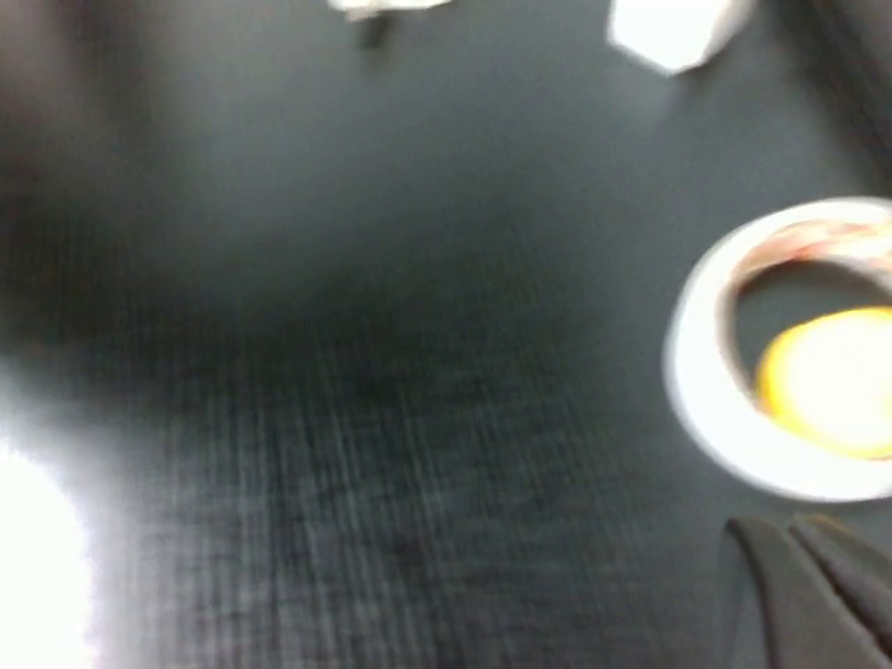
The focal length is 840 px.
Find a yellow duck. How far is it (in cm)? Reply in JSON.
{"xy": [825, 370], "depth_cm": 25.0}
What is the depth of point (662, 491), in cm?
26.1
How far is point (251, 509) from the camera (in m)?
0.262
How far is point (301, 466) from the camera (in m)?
0.268
